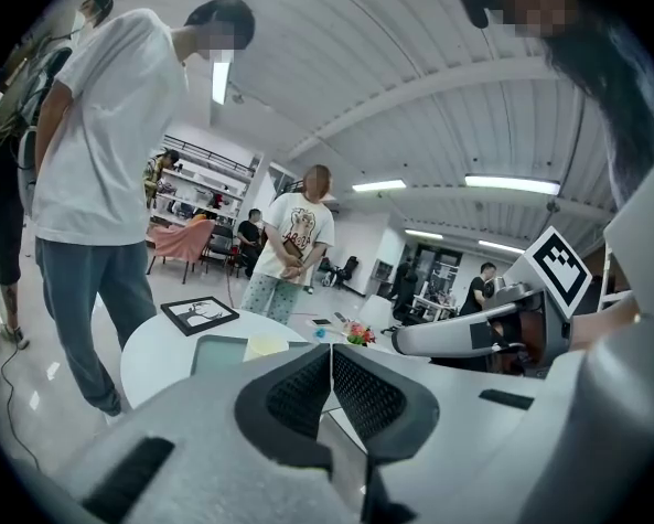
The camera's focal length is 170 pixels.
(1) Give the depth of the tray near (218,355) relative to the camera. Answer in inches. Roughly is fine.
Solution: Approximately 12in.
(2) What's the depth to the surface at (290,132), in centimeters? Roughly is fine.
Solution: Somewhere near 269cm.
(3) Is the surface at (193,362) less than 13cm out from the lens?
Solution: no
